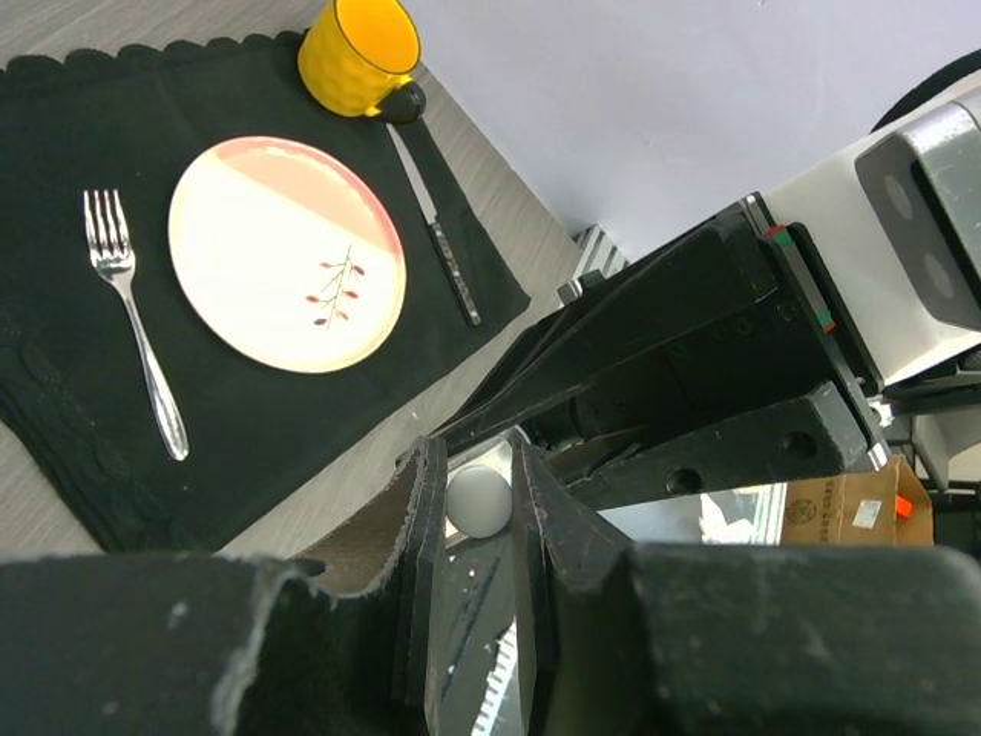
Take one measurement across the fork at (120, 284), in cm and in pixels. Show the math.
True span ≈ 19.2 cm
Opposite edges: (94, 191), (167, 449)
Span in the image = √((167 - 94)² + (449 - 191)²) = 268 px
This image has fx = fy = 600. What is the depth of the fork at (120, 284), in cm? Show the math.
Distance = focal length · true span / span in the image = 600 · 19.2 / 268 = 43.0 cm
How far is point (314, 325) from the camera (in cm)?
51.3
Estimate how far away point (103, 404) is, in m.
0.403
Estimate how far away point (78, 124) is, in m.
0.429
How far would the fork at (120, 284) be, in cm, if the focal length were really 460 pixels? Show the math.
Distance = focal length · true span / span in the image = 460 · 19.2 / 268 = 33.0 cm
